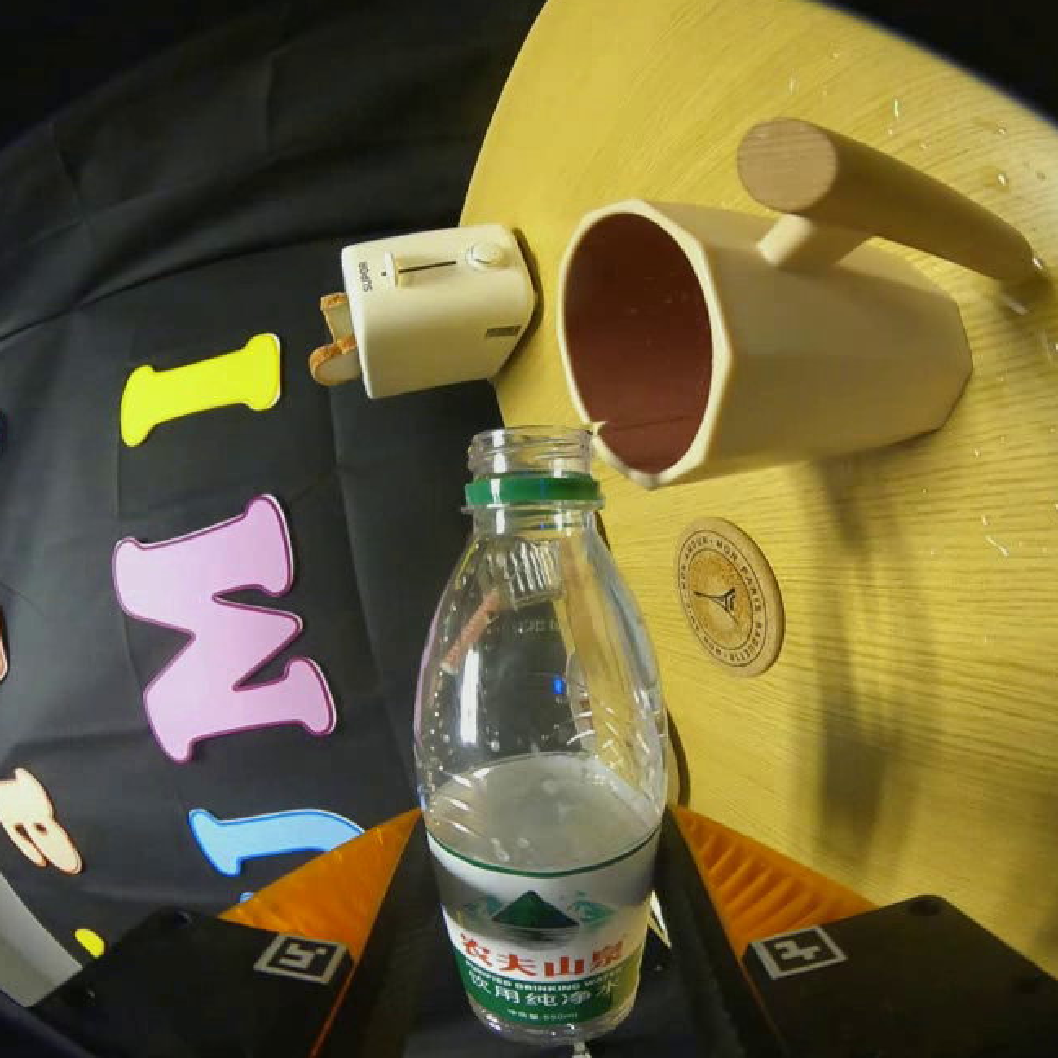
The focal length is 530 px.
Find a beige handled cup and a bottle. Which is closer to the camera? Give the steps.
Beige handled cup: at (760, 335), depth ≈ 8.1 cm
Bottle: at (543, 726), depth ≈ 10.5 cm
Comparison: 8.1 < 10.5
Closer to the camera: beige handled cup
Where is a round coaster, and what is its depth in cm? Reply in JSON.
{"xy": [731, 603], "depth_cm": 28.0}
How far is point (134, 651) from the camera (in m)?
0.579
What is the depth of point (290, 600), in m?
0.631
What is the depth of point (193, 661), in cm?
59.7
